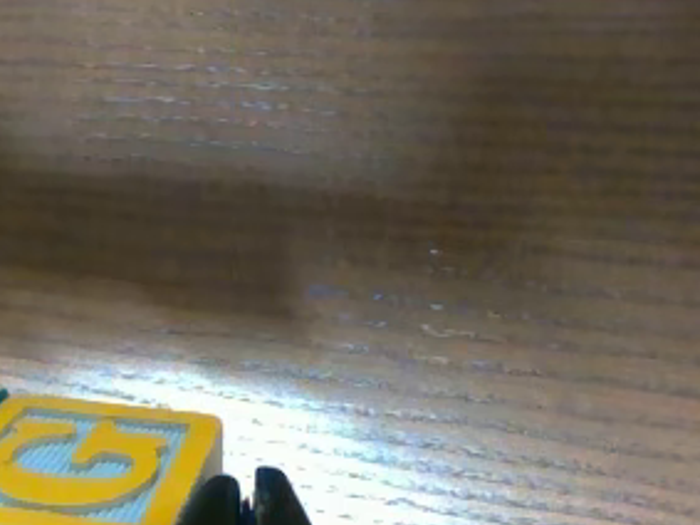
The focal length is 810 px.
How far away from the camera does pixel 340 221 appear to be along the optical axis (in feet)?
0.496

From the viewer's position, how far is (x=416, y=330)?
5.95 inches

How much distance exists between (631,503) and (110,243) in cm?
10.7

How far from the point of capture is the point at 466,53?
0.485 ft

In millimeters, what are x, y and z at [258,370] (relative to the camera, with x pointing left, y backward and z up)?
(18, -154, -21)

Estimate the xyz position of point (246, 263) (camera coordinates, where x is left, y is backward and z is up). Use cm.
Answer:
(2.0, -15.3, 0.0)

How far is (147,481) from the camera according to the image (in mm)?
86

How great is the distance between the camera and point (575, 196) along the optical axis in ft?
0.485

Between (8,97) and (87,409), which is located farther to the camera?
(8,97)

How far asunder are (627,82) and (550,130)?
0.58 inches

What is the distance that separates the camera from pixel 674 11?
0.145 meters

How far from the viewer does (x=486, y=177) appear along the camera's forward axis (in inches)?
5.85

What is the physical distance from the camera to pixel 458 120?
14.8cm

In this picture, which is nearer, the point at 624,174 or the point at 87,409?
the point at 87,409

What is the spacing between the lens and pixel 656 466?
0.149 m

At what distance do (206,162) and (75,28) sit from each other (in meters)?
0.038

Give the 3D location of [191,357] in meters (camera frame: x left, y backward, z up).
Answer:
(0.031, -0.155, -0.019)

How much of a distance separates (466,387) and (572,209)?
0.037 metres

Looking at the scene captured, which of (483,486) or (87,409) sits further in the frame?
(483,486)
